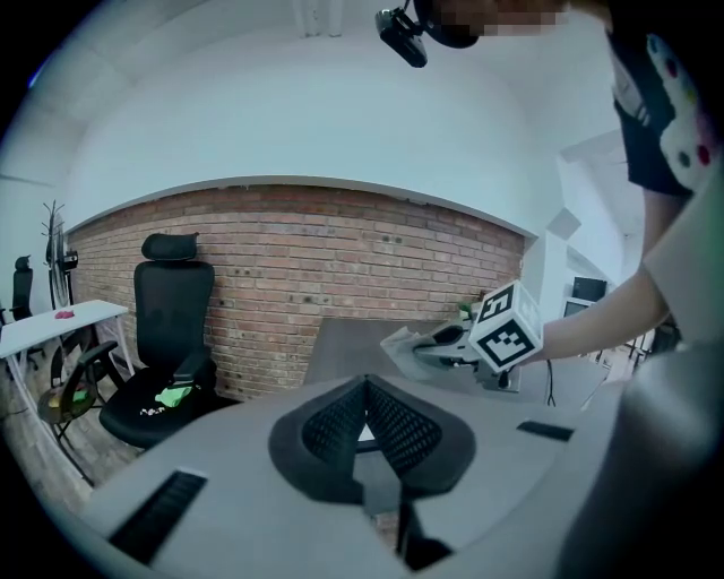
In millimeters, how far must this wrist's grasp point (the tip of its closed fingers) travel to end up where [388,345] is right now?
213

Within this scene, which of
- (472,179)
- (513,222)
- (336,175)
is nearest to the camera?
(336,175)

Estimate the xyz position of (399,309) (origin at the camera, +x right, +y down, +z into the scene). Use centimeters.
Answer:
(20.9, 11.5, 94.4)

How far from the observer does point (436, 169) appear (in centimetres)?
70.7

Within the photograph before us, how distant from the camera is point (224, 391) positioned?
2.934ft

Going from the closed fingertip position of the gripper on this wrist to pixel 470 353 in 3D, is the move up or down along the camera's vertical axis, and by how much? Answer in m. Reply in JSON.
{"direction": "down", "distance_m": 0.036}

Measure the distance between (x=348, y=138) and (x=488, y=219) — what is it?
89.3 centimetres

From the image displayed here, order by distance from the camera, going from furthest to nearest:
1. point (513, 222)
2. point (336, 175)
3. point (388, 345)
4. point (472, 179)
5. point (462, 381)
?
point (513, 222) > point (472, 179) > point (336, 175) > point (462, 381) > point (388, 345)

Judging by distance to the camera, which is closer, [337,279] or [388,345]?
[388,345]

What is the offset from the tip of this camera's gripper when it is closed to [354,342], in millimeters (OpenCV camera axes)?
(-39, 149, 522)

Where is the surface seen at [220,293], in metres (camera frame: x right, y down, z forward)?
(-0.810, 0.025, 0.807)

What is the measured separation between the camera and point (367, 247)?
87.4 centimetres

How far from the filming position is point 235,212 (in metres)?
0.758

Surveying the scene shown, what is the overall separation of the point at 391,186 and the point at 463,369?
2.566 ft

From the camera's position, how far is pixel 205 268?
68.7 centimetres

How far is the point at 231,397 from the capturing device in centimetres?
90.6

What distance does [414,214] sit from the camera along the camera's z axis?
877mm

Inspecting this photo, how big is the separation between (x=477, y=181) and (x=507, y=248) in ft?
1.807

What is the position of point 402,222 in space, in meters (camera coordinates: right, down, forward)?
(0.213, -0.362, 0.876)

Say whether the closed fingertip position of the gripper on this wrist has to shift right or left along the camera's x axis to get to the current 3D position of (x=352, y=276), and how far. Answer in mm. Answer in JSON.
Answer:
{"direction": "left", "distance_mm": 62}

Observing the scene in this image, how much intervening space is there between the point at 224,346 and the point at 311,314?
612mm

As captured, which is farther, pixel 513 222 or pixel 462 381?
pixel 513 222

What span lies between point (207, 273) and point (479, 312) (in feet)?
3.487

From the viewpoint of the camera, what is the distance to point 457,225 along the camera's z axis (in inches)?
36.05

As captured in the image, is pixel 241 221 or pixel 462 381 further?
pixel 241 221

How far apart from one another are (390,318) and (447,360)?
2.305 ft

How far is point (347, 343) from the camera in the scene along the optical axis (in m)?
0.615
